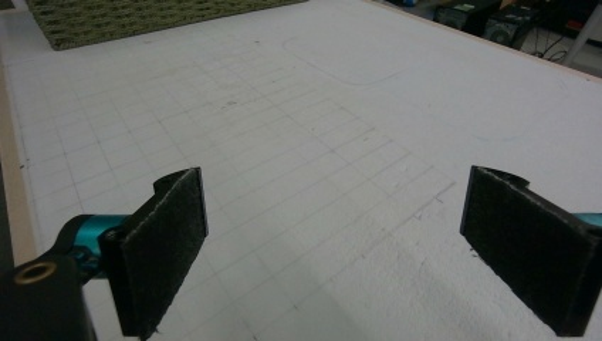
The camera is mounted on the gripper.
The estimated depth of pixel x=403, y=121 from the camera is 27.3 cm.
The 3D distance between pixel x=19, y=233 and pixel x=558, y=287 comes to 25.1 cm.
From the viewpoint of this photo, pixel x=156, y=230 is 7.3 cm away.
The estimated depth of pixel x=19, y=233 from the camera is 18.2 cm.
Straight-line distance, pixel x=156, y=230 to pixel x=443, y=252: 16.2 cm.
